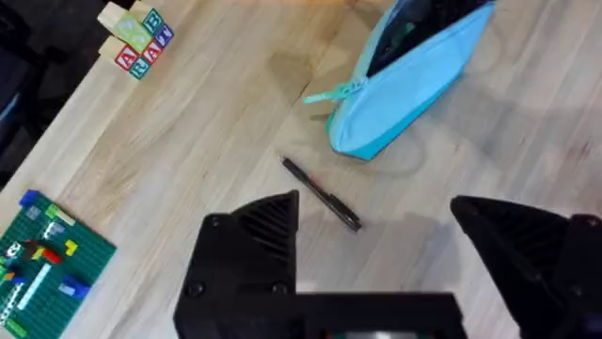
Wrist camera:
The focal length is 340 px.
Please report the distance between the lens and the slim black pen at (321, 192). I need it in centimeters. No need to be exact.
~43 cm
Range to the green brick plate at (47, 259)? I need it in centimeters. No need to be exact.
~45 cm
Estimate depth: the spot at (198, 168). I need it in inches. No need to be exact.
~18 in
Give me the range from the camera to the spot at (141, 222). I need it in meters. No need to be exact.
~0.46 m
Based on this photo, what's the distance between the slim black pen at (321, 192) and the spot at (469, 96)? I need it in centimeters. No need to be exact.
~23 cm
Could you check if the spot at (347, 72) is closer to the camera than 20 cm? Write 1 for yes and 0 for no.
0
